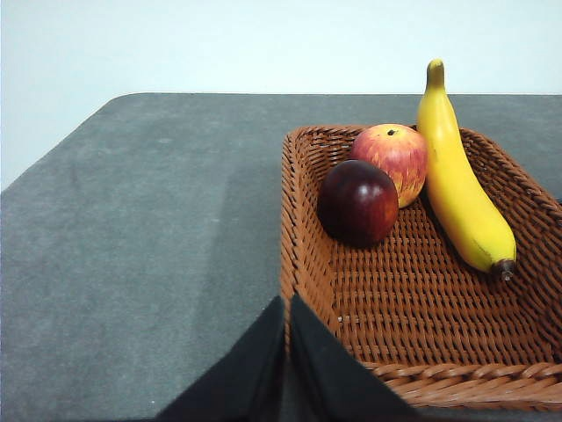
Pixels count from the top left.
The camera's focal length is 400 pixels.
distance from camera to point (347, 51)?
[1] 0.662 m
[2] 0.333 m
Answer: 1
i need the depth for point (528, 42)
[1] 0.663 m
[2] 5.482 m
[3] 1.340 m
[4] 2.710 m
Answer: 1
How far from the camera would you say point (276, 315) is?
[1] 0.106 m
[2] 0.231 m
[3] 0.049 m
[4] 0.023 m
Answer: 1
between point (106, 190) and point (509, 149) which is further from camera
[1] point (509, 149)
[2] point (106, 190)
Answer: 1
